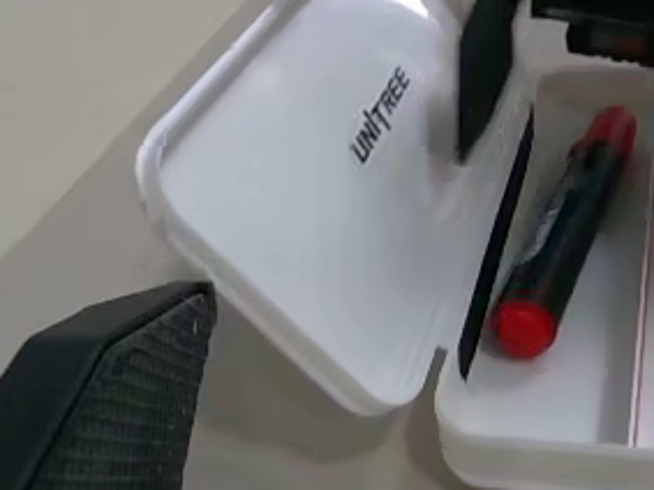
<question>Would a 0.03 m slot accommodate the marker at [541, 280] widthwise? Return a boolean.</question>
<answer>True</answer>
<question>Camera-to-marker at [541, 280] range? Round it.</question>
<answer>Depth: 0.25 m.</answer>
